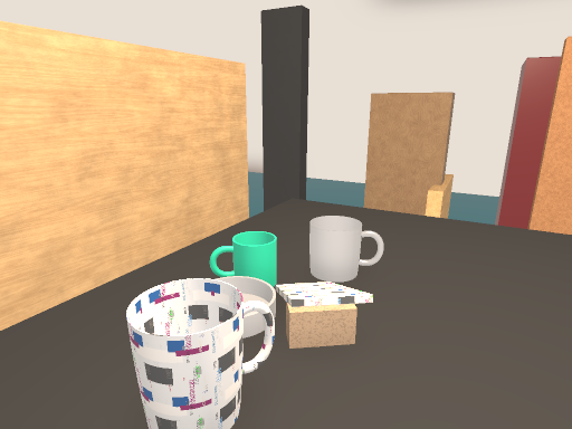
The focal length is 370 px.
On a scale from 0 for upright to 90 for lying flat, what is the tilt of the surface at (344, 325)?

around 0 degrees

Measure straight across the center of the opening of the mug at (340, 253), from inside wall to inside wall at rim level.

around 8 cm

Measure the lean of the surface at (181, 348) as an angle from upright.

around 1 degree

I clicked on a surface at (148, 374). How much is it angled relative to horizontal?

around 87 degrees

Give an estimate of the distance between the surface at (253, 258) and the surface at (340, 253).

around 14 cm

